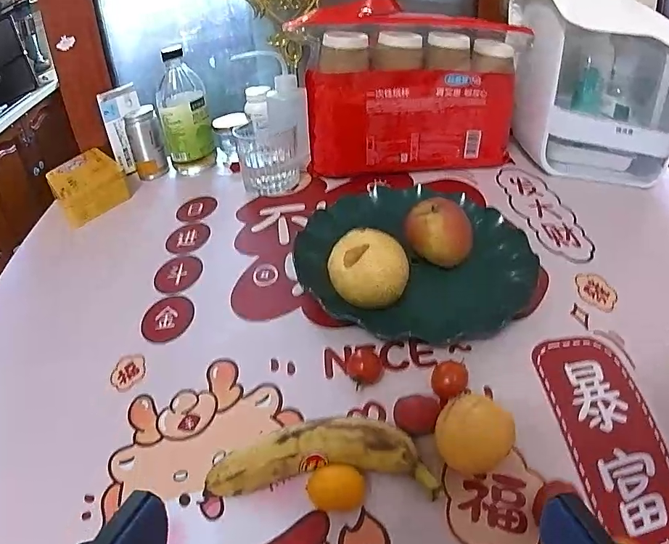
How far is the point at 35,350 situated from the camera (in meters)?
0.390

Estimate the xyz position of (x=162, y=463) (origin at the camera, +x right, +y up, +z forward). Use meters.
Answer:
(-0.129, -0.135, 0.289)

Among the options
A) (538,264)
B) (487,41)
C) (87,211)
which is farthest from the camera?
(87,211)

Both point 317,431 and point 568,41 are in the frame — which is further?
point 568,41

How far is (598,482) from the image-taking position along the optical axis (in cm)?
25.5

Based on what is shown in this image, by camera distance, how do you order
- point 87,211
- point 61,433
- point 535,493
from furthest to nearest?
point 87,211 → point 61,433 → point 535,493

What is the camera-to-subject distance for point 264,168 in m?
0.555

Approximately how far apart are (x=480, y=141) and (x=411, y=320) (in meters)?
0.335

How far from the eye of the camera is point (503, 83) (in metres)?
0.533

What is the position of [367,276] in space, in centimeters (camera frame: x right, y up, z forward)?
(2.6, -0.3, 36.0)

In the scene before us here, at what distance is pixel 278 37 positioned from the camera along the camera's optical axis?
640 millimetres

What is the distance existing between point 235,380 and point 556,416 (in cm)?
25.9

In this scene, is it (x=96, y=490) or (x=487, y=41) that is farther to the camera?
(x=487, y=41)

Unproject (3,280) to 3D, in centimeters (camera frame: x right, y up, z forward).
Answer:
(-45.8, 1.6, 49.9)

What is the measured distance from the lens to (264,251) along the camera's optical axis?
18.81 inches

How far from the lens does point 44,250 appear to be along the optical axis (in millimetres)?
540

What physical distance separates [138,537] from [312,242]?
14.87 inches

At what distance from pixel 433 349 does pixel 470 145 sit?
0.347m

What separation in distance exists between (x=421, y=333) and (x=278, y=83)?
1.392 feet

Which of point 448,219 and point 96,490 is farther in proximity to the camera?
point 448,219

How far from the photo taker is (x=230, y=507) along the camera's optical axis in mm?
262

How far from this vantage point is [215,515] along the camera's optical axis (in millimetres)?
258

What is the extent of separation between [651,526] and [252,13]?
791mm
